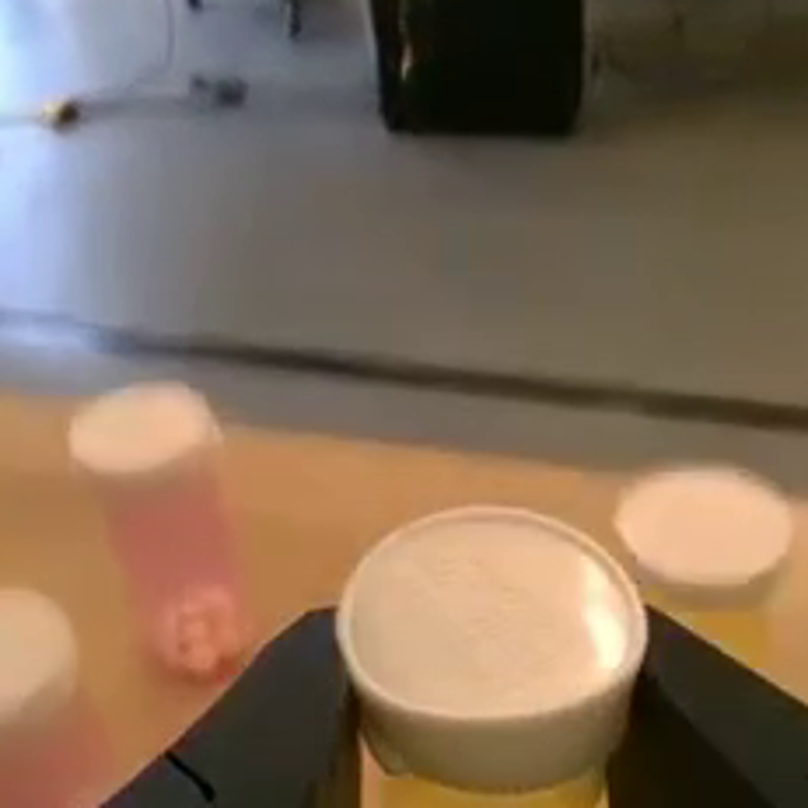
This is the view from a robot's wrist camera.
true width of the white cap located at column 491, row 610 = 2.4 cm
the pale yellow bottle located at column 701, row 515 compared to the white cap located at column 491, row 610, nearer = the white cap
